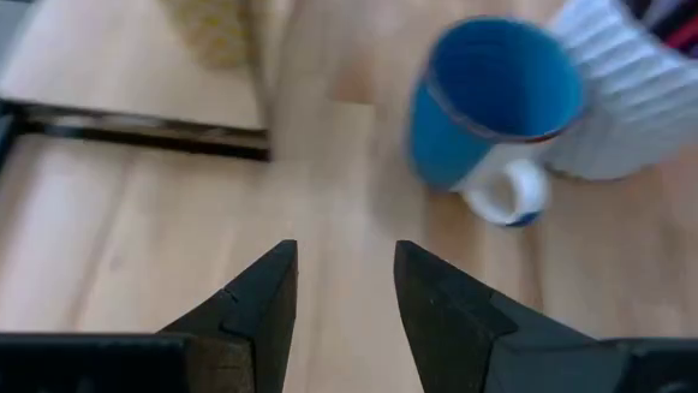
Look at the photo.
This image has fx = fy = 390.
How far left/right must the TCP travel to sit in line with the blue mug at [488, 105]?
From here, 111 millimeters right.
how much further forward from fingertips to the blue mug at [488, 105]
181 millimeters forward.
